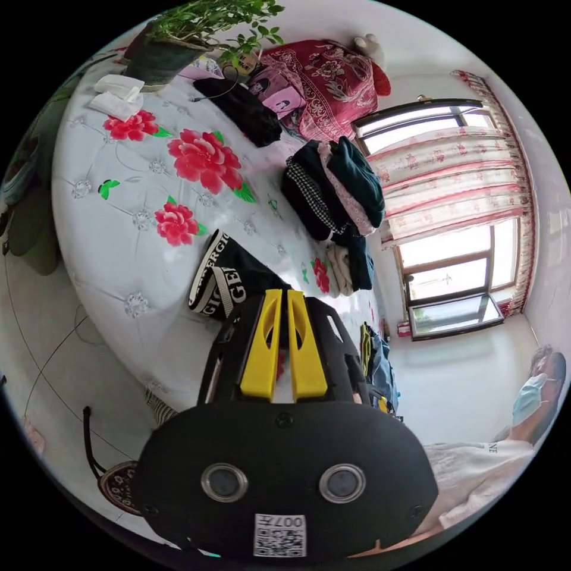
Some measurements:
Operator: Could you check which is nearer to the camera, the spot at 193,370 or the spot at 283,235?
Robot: spot at 193,370
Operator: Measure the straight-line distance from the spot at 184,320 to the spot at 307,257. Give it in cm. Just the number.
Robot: 55.9
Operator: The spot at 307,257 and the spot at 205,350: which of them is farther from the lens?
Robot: spot at 307,257
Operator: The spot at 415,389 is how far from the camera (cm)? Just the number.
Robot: 188.2
